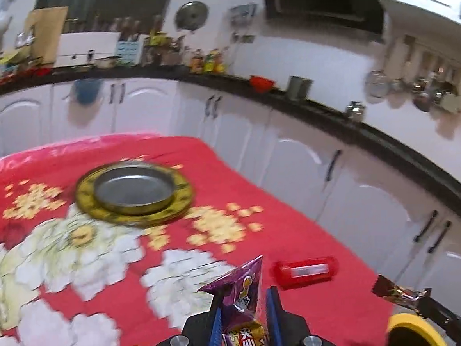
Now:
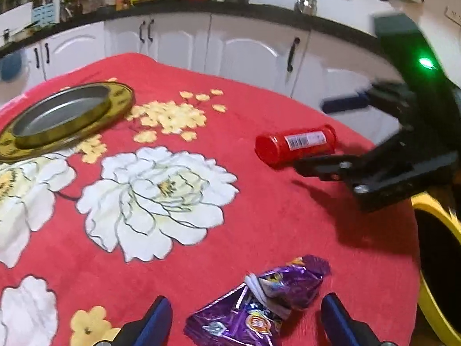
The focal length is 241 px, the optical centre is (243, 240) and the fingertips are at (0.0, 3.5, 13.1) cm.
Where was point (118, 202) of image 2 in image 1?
[171, 288]
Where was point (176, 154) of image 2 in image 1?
[216, 262]
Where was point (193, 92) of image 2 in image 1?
[239, 205]
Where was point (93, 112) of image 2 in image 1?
[162, 203]
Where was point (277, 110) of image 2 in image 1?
[298, 237]
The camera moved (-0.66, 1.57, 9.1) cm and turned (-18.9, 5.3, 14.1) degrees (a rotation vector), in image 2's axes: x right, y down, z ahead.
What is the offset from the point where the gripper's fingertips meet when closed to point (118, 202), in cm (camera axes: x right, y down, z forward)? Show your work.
Match in image 1: (171, 288)
Lens distortion: too large to triangulate
Estimated depth ≈ 14.6 cm
Right of the camera ≈ -8.5 cm
Down from the camera ≈ -2.6 cm
Offset = (right, down, depth) - fingertips = (-8.5, -2.6, 14.6) - (0.0, 3.5, 13.1) = (-8.5, -6.1, 1.5) cm
Between the fingers? no
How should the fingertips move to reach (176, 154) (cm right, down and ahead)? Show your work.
Match in image 1: (216, 262)
Lens distortion: too large to triangulate
Estimated depth ≈ 18.9 cm
Right of the camera ≈ -5.6 cm
Down from the camera ≈ -7.2 cm
Offset = (right, down, depth) - fingertips = (-5.6, -7.2, 18.9) - (0.0, 3.5, 13.1) = (-5.6, -10.7, 5.8) cm
Between the fingers? no
